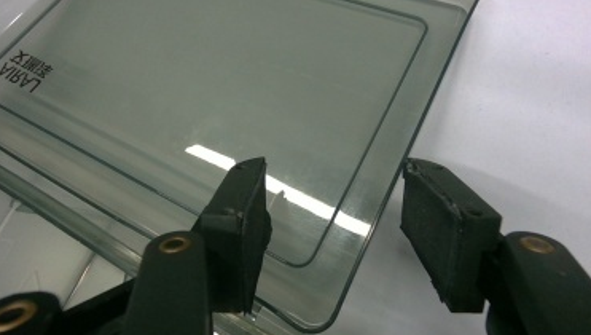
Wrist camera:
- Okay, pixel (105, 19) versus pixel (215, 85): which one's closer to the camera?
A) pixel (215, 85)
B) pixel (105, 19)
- A) pixel (215, 85)
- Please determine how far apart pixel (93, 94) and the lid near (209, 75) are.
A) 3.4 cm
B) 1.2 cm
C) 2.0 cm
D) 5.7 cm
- D) 5.7 cm
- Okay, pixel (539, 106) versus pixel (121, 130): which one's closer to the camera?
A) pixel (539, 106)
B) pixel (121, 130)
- A) pixel (539, 106)
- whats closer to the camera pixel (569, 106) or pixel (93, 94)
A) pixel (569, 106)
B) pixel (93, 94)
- A) pixel (569, 106)
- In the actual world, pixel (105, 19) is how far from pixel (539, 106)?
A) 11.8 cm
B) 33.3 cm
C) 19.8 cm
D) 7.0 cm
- C) 19.8 cm
